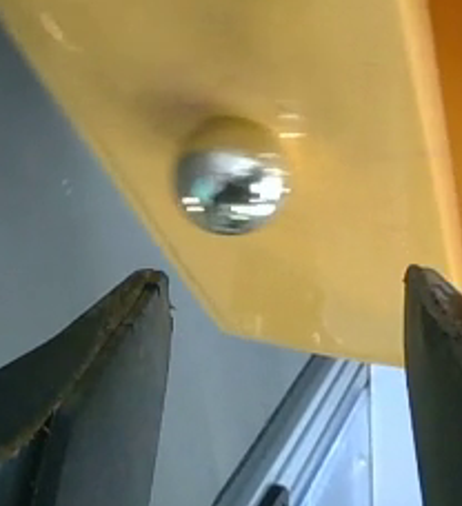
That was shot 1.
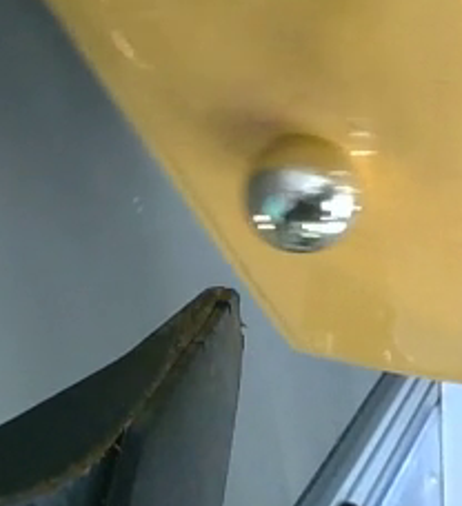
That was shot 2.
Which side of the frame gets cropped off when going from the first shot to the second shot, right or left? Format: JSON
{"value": "right"}
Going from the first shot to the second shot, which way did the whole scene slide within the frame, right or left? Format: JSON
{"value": "right"}
